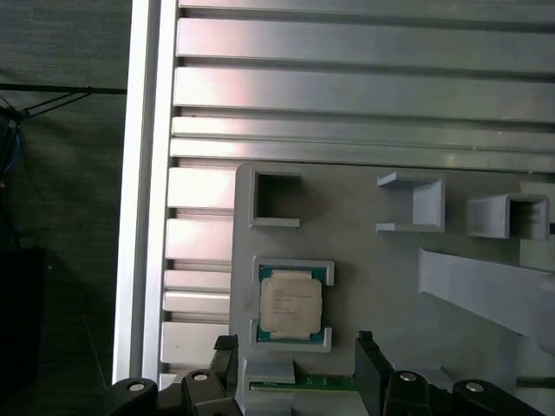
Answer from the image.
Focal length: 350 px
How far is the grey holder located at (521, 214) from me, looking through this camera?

234 millimeters

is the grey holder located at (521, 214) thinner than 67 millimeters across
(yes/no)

yes

